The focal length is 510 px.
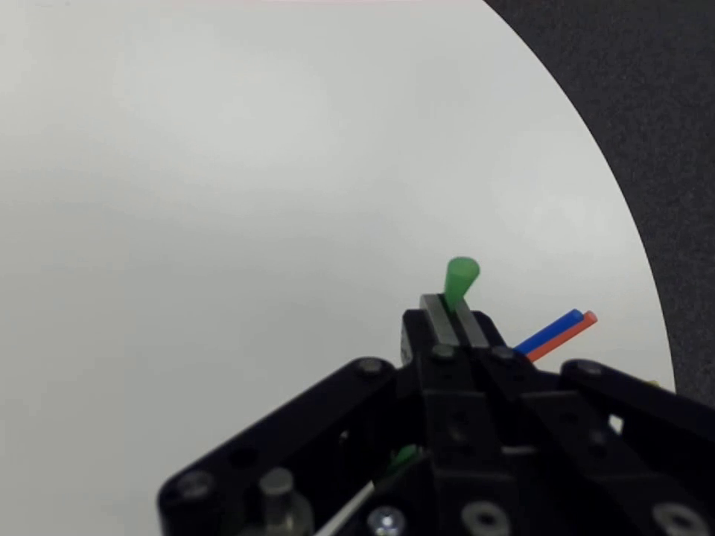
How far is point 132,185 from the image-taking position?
1.575ft

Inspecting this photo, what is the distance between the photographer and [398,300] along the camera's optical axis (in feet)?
1.69

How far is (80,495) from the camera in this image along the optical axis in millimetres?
398

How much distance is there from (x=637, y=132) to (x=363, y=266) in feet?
5.14

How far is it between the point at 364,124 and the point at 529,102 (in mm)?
221

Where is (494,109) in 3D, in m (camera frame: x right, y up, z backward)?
(0.165, 0.191, -0.618)

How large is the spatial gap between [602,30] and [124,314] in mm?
1944

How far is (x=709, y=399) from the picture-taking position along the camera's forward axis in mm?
1471

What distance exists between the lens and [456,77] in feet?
2.03

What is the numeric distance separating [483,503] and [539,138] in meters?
0.61

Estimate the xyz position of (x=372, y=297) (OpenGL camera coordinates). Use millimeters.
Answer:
(14, -29, -509)

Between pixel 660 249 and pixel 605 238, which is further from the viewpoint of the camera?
pixel 660 249

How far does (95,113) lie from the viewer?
1.611ft

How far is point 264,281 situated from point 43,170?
0.23m

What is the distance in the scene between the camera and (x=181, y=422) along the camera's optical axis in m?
0.43

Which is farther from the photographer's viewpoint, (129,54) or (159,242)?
(129,54)

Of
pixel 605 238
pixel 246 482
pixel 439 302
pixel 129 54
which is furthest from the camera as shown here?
pixel 605 238

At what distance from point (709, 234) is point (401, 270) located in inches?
61.17

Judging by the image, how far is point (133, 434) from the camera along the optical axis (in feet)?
1.38

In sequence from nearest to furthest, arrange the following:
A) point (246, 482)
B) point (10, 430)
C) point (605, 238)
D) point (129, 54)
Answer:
1. point (246, 482)
2. point (10, 430)
3. point (129, 54)
4. point (605, 238)

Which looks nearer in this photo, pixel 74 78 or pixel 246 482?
pixel 246 482

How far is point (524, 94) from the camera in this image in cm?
63.6

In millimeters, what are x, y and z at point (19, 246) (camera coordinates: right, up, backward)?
(-296, 19, -439)
